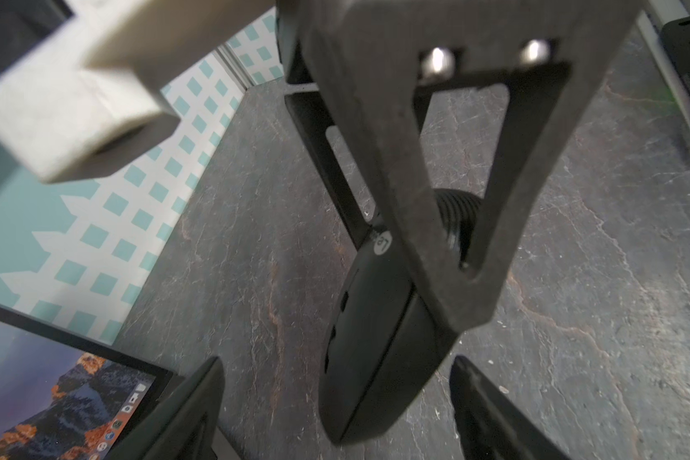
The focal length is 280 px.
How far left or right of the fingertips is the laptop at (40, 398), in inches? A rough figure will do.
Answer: Close to 12 in left.
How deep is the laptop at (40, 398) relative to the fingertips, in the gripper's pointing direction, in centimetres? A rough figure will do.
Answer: About 11 cm along the axis.
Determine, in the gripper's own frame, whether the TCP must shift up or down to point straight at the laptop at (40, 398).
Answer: The gripper should go down.
